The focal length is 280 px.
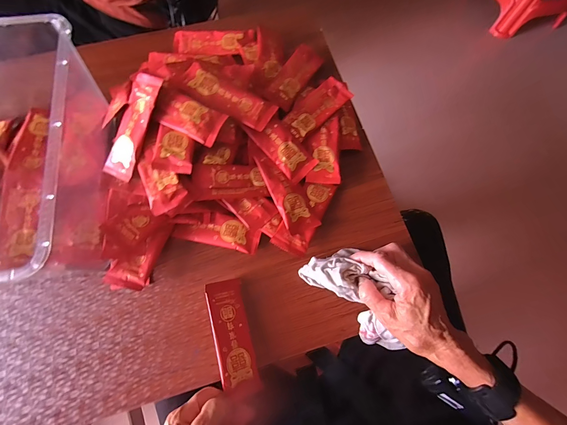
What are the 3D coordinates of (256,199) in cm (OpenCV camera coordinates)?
(-3.8, -1.8, 39.9)

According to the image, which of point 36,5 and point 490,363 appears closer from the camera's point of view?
point 490,363

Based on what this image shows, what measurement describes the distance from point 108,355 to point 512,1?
1802mm

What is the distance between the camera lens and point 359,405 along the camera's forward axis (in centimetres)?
36.4

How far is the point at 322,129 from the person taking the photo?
16.73 inches

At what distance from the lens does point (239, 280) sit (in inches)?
14.95

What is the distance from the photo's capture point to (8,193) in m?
0.361

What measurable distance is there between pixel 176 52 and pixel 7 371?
51.4cm

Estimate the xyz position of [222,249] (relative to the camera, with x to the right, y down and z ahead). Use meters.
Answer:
(-0.083, 0.050, 0.389)

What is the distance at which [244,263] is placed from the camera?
38.1 cm

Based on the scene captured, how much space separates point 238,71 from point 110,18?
0.480m

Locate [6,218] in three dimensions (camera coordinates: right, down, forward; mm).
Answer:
(-342, 7, 351)

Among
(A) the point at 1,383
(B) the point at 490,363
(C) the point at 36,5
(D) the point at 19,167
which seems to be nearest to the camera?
(B) the point at 490,363

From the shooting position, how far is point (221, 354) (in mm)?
330

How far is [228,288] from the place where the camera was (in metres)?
0.367

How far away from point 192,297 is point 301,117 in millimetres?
291

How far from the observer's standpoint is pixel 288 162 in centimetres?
39.8

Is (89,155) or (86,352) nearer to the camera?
(86,352)

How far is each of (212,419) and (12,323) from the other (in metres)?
0.291

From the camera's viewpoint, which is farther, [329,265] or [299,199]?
[299,199]

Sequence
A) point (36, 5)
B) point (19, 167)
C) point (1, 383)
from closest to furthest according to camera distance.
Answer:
point (1, 383), point (19, 167), point (36, 5)

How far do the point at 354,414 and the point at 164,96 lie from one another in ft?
1.581

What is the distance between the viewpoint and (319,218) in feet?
1.311
